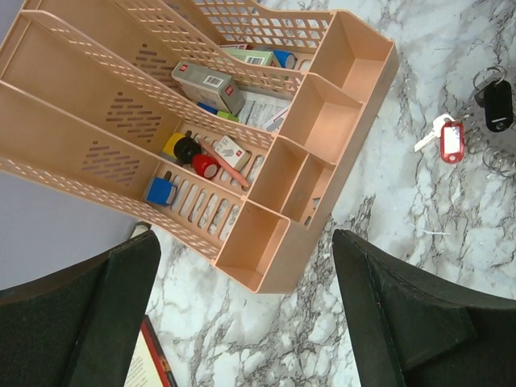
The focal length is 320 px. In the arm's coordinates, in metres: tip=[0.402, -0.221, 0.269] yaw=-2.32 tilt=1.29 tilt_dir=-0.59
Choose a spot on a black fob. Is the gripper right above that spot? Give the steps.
Black fob: pixel (497, 105)
Going straight down, the gripper lands at: (365, 284)
Error right in the image ≈ 0.160 m
Error up in the image ≈ 0.167 m
Image right, in the arm's axes = (cos(yaw), sin(yaw)) = (cos(-2.32), sin(-2.32)) = (-0.681, -0.732)
Image up, in the arm's axes = (-sin(yaw), cos(yaw)) = (0.732, -0.681)
Move = error right × image right + error up × image up = 0.160 × (-0.681, -0.732) + 0.167 × (0.732, -0.681) = (0.013, -0.231) m
Target = tip + move = (0.402, -0.221) + (0.013, -0.231) = (0.415, -0.452) m
Length of the move = √(0.013² + (-0.231)²) = 0.231 m
Lined up (within 0.02 m)? 0.231 ≥ 0.02, so no
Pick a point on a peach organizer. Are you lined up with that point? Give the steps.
Peach organizer: pixel (339, 72)
Going straight down, the gripper lands at: (365, 284)
Error right in the image ≈ 0.009 m (as if seen from straight overhead; perspective puts the point's pixel left of the landing spot)
Error up in the image ≈ 0.262 m
Image right, in the arm's axes = (cos(yaw), sin(yaw)) = (cos(-2.32), sin(-2.32)) = (-0.681, -0.732)
Image up, in the arm's axes = (-sin(yaw), cos(yaw)) = (0.732, -0.681)
Move = error right × image right + error up × image up = 0.009 × (-0.681, -0.732) + 0.262 × (0.732, -0.681) = (0.186, -0.185) m
Target = tip + move = (0.402, -0.221) + (0.186, -0.185) = (0.588, -0.406) m
Length of the move = √(0.186² + (-0.185)²) = 0.262 m
Lined up (within 0.02 m)? 0.262 ≥ 0.02, so no
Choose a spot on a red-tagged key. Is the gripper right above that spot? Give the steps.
Red-tagged key: pixel (450, 140)
Going straight down, the gripper lands at: (365, 284)
Error right in the image ≈ 0.112 m
Error up in the image ≈ 0.142 m
Image right, in the arm's axes = (cos(yaw), sin(yaw)) = (cos(-2.32), sin(-2.32)) = (-0.681, -0.732)
Image up, in the arm's axes = (-sin(yaw), cos(yaw)) = (0.732, -0.681)
Move = error right × image right + error up × image up = 0.112 × (-0.681, -0.732) + 0.142 × (0.732, -0.681) = (0.028, -0.179) m
Target = tip + move = (0.402, -0.221) + (0.028, -0.179) = (0.430, -0.400) m
Length of the move = √(0.028² + (-0.179)²) = 0.181 m
Lined up (within 0.02 m)? 0.181 ≥ 0.02, so no
